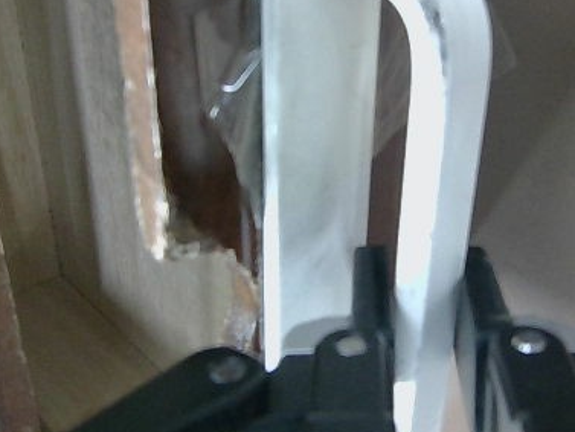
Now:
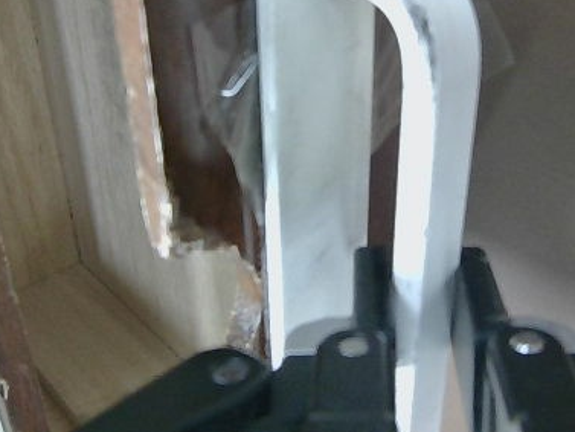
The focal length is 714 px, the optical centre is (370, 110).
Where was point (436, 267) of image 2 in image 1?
moved
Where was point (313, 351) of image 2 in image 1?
on the gripper
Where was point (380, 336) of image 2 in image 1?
on the gripper
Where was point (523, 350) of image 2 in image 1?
on the gripper
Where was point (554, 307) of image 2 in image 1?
out of view
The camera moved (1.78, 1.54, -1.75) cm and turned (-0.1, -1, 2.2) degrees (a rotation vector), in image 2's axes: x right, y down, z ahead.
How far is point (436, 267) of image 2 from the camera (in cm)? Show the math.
Same point in image 1: it moved, so can't triangulate
Depth by eye ≈ 13.0 cm
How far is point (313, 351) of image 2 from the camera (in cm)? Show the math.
Same point in image 1: it moves with the camera, so can't triangulate
Depth by eye ≈ 10.9 cm
